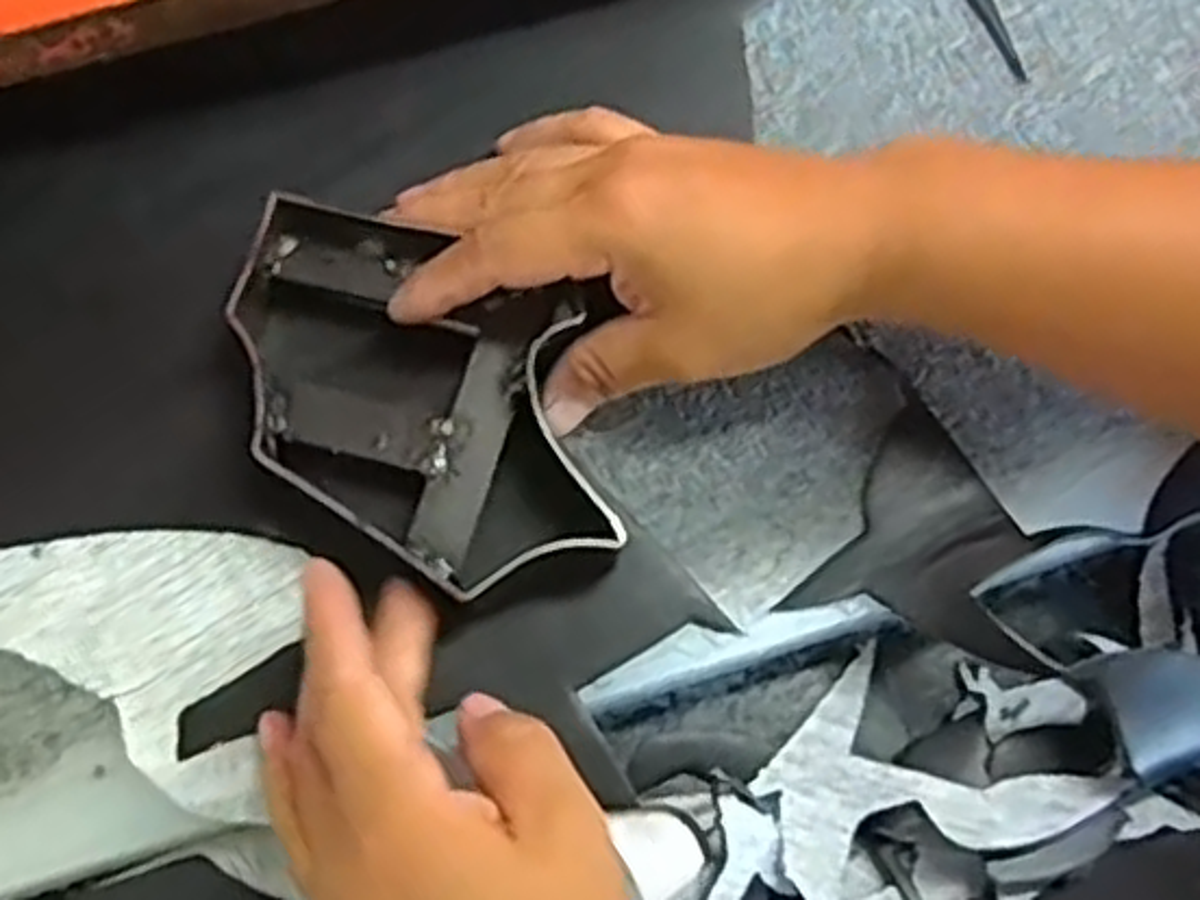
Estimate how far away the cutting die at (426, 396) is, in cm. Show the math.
Endpoints: (449, 236), (449, 596)
Actual size ≈ 11.3 cm
Size in pixels = 596 − 236 = 360 px
Focal length ≈ 1220 px
Distance = focal length × actual size / size in pixels = 1220 × 11.3 / 360 = 38.3 cm
